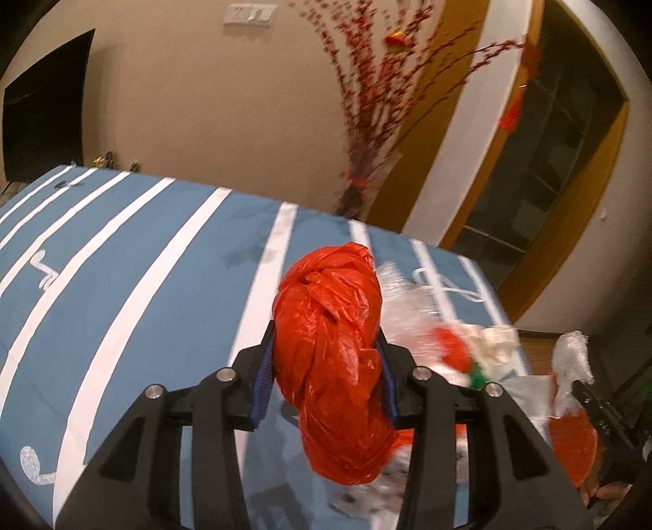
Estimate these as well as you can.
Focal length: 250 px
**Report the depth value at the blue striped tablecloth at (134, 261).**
about 0.249 meters

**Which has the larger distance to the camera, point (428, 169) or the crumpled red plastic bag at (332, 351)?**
point (428, 169)

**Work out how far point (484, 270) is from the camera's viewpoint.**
about 1.512 meters

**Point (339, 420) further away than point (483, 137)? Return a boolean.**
false

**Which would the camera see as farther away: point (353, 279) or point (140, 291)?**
point (140, 291)

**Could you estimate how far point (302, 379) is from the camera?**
about 0.089 meters

